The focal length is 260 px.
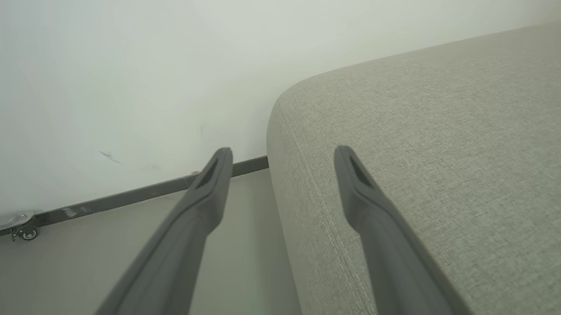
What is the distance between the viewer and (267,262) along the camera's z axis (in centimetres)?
56.8

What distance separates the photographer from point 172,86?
0.62 metres

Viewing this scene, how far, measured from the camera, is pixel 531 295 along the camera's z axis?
5.33 inches

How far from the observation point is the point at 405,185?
0.21 meters

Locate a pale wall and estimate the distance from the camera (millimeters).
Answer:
(93,38), 532 millimeters

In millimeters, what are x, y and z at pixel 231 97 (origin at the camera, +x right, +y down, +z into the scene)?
(-125, -155, 667)

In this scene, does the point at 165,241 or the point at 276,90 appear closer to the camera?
the point at 165,241

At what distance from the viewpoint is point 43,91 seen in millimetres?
565

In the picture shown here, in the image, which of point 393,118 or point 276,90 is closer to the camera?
point 393,118

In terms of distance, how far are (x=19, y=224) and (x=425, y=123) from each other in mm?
1004

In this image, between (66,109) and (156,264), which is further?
(66,109)

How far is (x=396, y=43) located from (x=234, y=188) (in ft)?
1.92

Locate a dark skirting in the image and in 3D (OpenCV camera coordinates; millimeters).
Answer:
(118, 198), at (-496, 125, 765)

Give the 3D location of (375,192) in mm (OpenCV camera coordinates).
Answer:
(31, 11, 85)

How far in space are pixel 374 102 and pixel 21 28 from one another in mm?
696

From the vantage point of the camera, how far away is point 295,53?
63.5 centimetres

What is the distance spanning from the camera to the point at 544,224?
15.9 centimetres

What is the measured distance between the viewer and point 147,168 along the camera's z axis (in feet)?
2.41

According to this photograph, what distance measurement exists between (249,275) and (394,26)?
677mm
